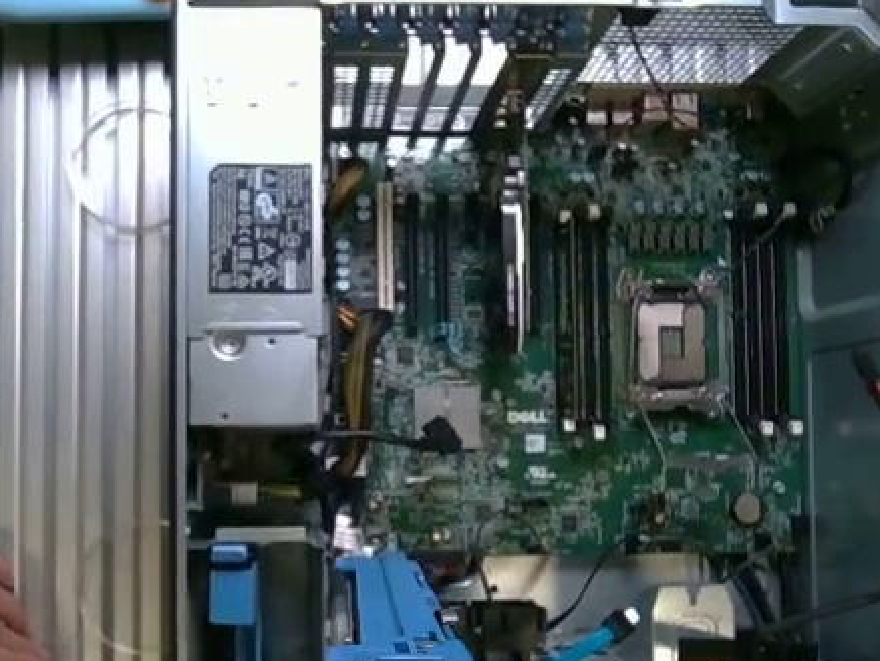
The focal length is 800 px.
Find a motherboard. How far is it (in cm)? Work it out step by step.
Pixel: (611, 369)
Endpoints: (563, 128), (573, 554)
Apparent span = sqrt((573 - 563)^2 + (554 - 128)^2) = 426 px
True span: about 29.1 cm
Depth = focal length * true span / apparent span = 800 * 29.1 / 426 = 54.6 cm
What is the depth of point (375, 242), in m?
0.533
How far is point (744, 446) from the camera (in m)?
0.541
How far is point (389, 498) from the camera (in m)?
0.534
